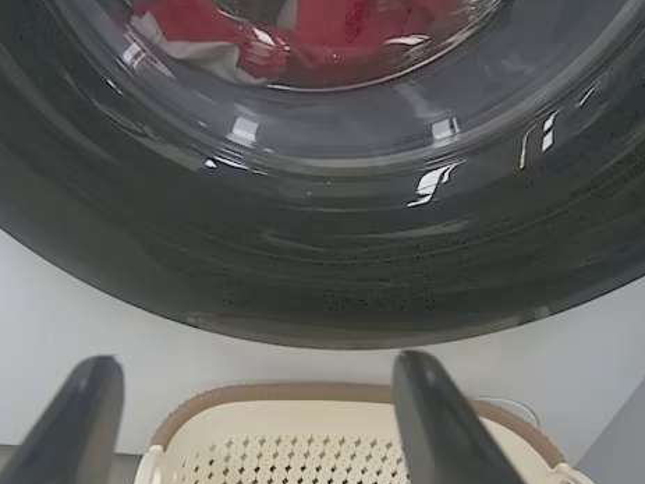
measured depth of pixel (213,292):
38.3 centimeters
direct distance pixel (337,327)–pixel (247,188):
10.4 centimeters
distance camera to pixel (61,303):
43.6 centimeters
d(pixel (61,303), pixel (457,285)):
25.2 centimeters
